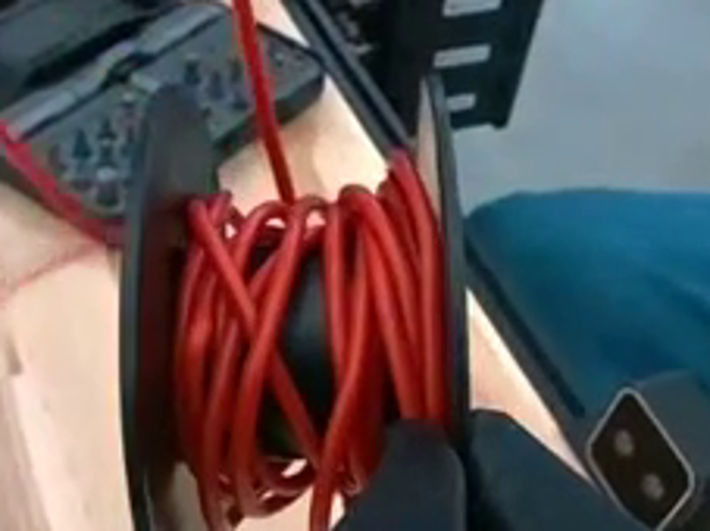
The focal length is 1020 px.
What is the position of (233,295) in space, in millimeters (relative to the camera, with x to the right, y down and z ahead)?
(-15, 4, 124)

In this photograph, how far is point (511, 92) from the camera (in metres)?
0.803

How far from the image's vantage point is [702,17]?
7.120ft

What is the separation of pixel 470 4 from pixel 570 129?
115.1 centimetres

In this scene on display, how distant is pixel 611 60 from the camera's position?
2014mm

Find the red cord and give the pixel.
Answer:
[298, 348]

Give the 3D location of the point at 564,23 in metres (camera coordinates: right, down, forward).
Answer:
(0.431, -0.497, 2.093)

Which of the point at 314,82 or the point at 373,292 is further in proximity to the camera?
the point at 314,82

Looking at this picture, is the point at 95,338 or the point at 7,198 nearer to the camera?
the point at 95,338

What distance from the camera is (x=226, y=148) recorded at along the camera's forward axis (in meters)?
0.479

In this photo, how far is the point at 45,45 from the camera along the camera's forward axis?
517mm

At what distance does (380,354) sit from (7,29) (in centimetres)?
46.4

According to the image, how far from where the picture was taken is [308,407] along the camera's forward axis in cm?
12.5

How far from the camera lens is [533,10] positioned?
0.752m

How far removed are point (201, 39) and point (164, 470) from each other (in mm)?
421

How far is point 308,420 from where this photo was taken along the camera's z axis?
0.403 ft

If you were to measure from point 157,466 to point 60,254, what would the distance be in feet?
1.075

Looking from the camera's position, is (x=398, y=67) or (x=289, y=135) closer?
(x=289, y=135)
